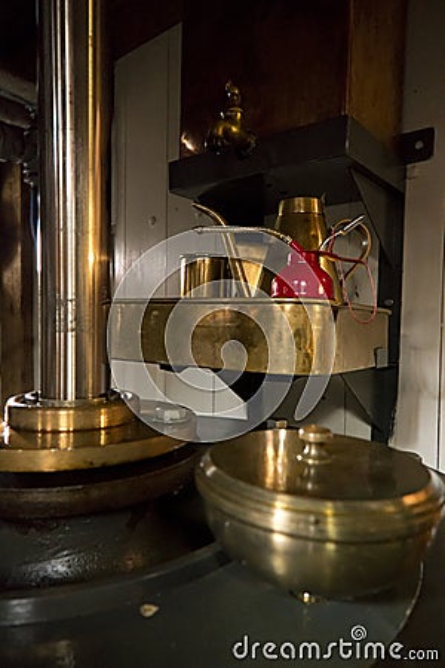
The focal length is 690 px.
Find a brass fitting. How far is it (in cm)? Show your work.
Location: (232, 128)
Opposite edges: (232, 83), (238, 156)
Size in pixels = √((238 − 232)² + (156 − 83)²) = 73 px
Actual size ≈ 13.1 cm
Depth = focal length × actual size ÷ size in pixels = 690 × 13.1 ÷ 73 = 123.8 cm
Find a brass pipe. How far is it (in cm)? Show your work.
Location: (229, 248)
Opposite edges: (198, 202), (251, 296)
Size in pixels = √((251 − 198)² + (296 − 202)²) = 108 px
Actual size ≈ 18.9 cm
Depth = focal length × actual size ÷ size in pixels = 690 × 18.9 ÷ 108 = 120.7 cm
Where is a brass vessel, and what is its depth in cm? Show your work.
Location: (307, 230)
Opposite edges: (289, 198), (343, 300)
Size in pixels = √((343 − 289)² + (300 − 198)²) = 115 px
Actual size ≈ 21.3 cm
Depth = focal length × actual size ÷ size in pixels = 690 × 21.3 ÷ 115 = 127.8 cm
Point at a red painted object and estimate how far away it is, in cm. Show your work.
Location: (303, 276)
Opposite edges: (284, 269), (333, 291)
Size in pixels = √((333 − 284)² + (291 − 269)²) = 54 px
Actual size ≈ 8.4 cm
Depth = focal length × actual size ÷ size in pixels = 690 × 8.4 ÷ 54 = 107.3 cm
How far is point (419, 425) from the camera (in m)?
1.409
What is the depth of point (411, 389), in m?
1.414
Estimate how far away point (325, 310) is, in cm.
99.1
